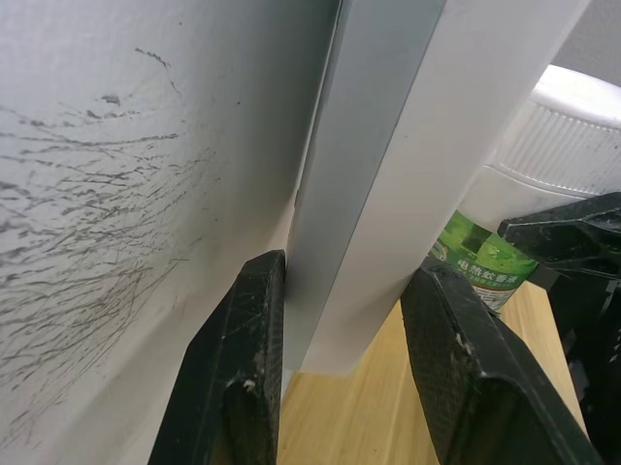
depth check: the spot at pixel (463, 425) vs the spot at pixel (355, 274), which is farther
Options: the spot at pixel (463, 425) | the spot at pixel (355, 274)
the spot at pixel (355, 274)
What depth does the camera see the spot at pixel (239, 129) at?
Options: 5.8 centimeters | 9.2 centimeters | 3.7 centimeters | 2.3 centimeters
9.2 centimeters
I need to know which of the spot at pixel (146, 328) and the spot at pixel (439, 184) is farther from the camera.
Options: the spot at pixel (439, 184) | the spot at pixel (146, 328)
the spot at pixel (146, 328)
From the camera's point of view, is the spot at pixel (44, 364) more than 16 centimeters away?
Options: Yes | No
No
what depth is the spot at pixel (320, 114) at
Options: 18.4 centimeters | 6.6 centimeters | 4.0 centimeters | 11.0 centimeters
6.6 centimeters
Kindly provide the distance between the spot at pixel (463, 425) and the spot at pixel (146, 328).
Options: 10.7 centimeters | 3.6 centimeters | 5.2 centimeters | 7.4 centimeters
7.4 centimeters
